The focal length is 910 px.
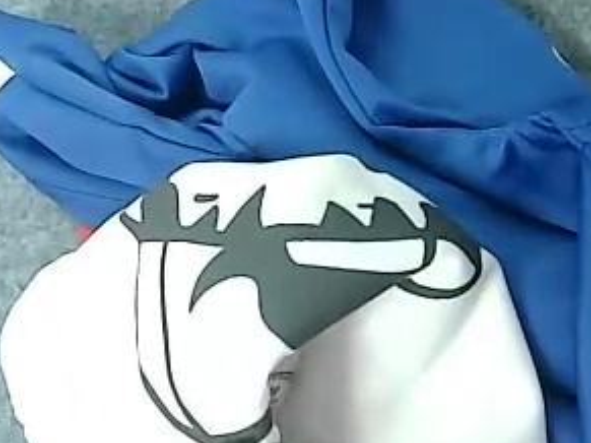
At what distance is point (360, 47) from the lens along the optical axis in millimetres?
275

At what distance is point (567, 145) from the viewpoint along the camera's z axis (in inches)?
9.74

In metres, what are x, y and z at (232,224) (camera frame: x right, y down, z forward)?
(-0.015, 0.001, 0.222)

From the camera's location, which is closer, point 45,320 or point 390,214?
point 390,214

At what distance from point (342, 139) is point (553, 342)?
0.081m

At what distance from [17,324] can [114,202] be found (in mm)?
55

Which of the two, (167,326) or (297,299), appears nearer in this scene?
(297,299)

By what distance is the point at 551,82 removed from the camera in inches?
10.76

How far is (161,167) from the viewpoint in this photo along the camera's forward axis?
29.6 cm

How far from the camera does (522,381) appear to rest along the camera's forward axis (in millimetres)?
237

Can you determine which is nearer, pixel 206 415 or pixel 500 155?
pixel 206 415

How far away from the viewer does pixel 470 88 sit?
0.276 metres

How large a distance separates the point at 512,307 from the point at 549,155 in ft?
0.142

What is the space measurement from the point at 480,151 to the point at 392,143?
0.080 feet

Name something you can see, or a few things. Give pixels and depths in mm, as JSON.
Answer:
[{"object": "blue shirt", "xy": [541, 147], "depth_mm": 249}, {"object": "white shirt", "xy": [358, 409], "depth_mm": 240}]

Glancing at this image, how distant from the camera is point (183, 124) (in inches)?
11.66

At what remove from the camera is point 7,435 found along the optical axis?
35.6 cm

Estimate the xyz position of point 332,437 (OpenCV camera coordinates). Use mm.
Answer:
(10, 59, 247)
